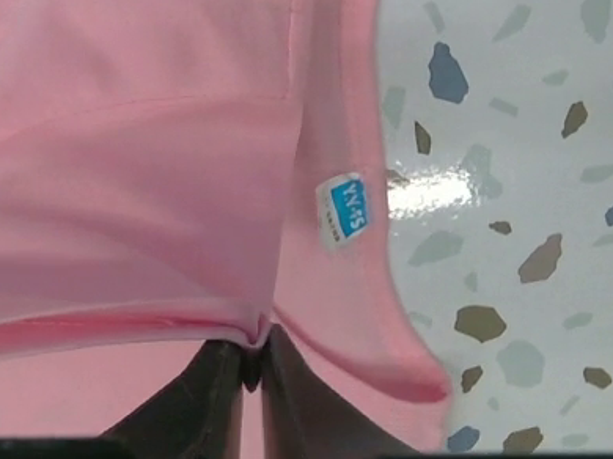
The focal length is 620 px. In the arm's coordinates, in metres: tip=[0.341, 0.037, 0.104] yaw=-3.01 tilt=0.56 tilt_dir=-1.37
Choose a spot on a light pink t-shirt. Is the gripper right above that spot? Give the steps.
Light pink t-shirt: at (55, 79)
Spot straight below the gripper: (250, 335)
Offset right in the picture ≈ -0.070 m
Offset up in the picture ≈ 0.057 m
Picture right, in the arm's axes = (cos(yaw), sin(yaw)) = (cos(-3.01), sin(-3.01)) = (-0.991, -0.131)
Picture up, in the arm's axes = (-sin(yaw), cos(yaw)) = (0.131, -0.991)
Move = offset right × picture right + offset up × picture up = -0.070 × (-0.991, -0.131) + 0.057 × (0.131, -0.991) = (0.077, -0.047) m
New position = tip + move = (0.341, 0.037) + (0.077, -0.047) = (0.418, -0.010) m
Length of the move = √(0.077² + (-0.047)²) = 0.090 m
Lined up (within 0.02 m)? 0.090 ≥ 0.02, so no
